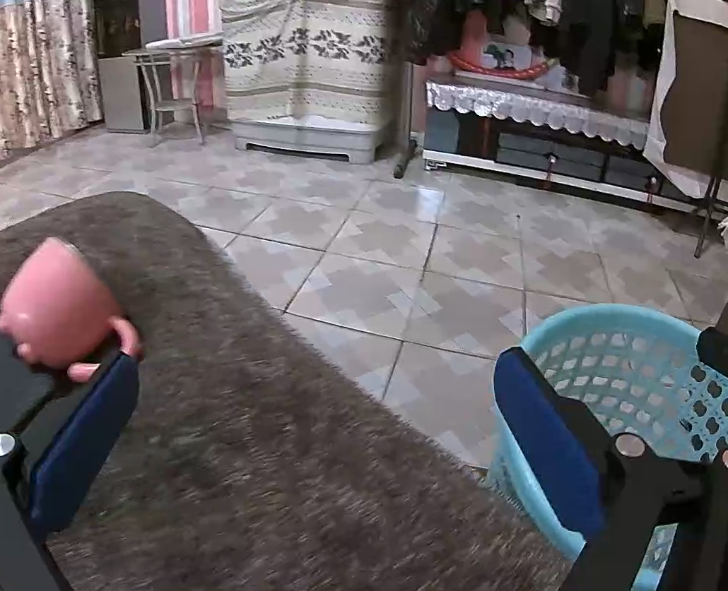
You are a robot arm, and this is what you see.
* **the pink mug camera range (cm):** 21.7
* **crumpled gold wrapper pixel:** not visible
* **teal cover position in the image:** teal cover not visible
* **brown fuzzy table cover (x, y):** x=244, y=490
